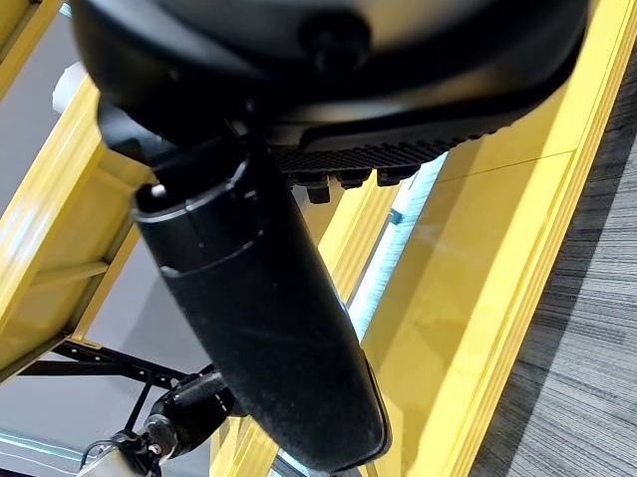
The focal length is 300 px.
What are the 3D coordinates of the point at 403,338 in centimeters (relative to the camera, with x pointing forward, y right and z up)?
(75.5, 21.3, -25.1)

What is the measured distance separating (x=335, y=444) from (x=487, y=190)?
812 mm

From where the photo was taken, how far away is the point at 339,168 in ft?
0.259

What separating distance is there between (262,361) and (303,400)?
0.015 metres

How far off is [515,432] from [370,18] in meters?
0.834

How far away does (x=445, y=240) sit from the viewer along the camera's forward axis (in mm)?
796

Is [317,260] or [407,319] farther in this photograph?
[407,319]

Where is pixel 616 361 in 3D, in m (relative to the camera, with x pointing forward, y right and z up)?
(0.544, 0.548, -0.228)

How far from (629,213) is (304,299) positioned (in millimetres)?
886

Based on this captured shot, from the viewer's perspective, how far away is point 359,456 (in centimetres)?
7.9

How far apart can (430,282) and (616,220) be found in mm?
410

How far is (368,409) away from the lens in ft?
0.248

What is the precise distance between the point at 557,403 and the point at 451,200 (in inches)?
20.50

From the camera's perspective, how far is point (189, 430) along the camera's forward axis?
40.6 cm

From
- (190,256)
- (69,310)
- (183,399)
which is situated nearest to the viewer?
(190,256)

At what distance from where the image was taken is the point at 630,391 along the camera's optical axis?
1.654ft

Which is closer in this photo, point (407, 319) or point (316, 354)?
point (316, 354)

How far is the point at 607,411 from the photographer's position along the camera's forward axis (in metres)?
0.517

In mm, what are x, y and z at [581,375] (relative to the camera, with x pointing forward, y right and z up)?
(579, 512, -268)

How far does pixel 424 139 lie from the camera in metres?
0.063

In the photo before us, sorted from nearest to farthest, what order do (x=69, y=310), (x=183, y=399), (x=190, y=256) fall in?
(x=190, y=256) < (x=183, y=399) < (x=69, y=310)

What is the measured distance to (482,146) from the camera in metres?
0.855

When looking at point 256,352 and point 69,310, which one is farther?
point 69,310
